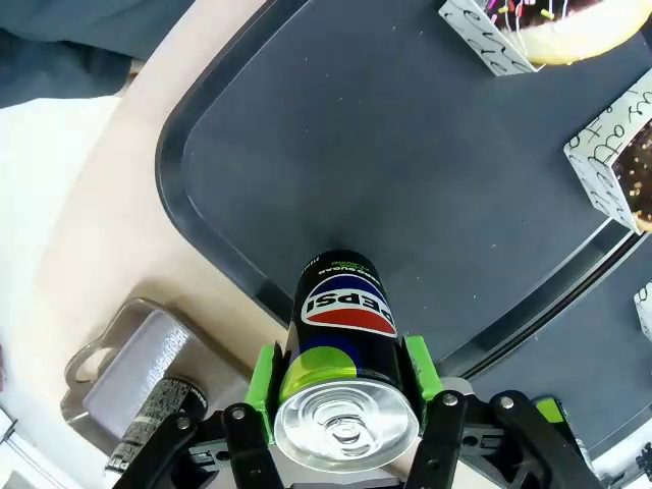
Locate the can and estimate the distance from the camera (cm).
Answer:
[341, 346], 11.9 cm

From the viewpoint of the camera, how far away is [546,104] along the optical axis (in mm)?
182

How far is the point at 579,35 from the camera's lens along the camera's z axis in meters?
0.107

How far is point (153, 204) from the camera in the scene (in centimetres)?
23.3

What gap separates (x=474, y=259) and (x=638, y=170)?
0.119m

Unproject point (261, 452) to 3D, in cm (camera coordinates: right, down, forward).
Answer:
(-1.6, 5.1, 8.3)

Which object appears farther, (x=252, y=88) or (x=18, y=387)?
(x=18, y=387)

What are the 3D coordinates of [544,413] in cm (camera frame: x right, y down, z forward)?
(19.1, 14.3, 26.0)

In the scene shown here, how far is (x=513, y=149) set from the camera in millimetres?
196

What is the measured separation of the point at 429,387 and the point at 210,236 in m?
0.174

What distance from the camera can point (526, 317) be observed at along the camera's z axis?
24.0cm

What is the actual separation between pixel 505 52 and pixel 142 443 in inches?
12.75

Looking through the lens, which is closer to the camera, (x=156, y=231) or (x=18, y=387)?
(x=156, y=231)

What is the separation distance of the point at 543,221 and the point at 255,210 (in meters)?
0.186

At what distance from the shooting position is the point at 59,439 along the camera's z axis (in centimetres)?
40.5

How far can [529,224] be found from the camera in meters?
0.213

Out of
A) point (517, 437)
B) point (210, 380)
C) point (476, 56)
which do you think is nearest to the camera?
point (517, 437)

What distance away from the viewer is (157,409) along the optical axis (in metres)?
0.250
